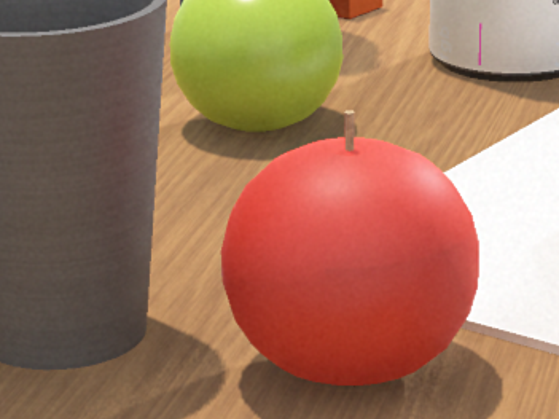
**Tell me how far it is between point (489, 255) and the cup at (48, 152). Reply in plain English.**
roughly 15.5 centimeters

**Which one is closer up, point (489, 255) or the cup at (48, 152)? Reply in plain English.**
The cup at (48, 152) is closer.

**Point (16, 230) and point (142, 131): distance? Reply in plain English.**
approx 4.2 centimeters

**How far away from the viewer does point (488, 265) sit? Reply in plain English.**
It's about 58.7 centimeters away.

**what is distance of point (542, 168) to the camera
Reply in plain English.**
The camera is 66.2 centimeters from point (542, 168).

